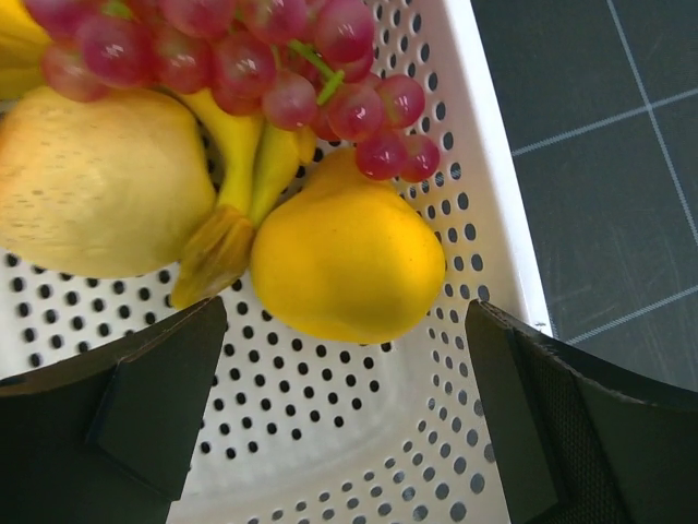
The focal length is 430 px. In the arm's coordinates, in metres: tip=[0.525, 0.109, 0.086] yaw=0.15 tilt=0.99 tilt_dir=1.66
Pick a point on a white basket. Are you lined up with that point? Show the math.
White basket: at (323, 431)
Spot straight below the gripper: (342, 312)
Error right in the picture ≈ -0.003 m
Error up in the picture ≈ -0.058 m
Picture right, in the arm's axes = (cos(yaw), sin(yaw)) = (cos(0.15), sin(0.15)) = (0.989, 0.149)
Picture up, in the arm's axes = (-sin(yaw), cos(yaw)) = (-0.149, 0.989)
Move = error right × picture right + error up × picture up = -0.003 × (0.989, 0.149) + (-0.058) × (-0.149, 0.989) = (0.006, -0.058) m
New position = tip + move = (0.525, 0.109) + (0.006, -0.058) = (0.531, 0.051) m
Length of the move = √(0.006² + (-0.058)²) = 0.058 m
Lined up (within 0.02 m)? 0.058 ≥ 0.02, so no
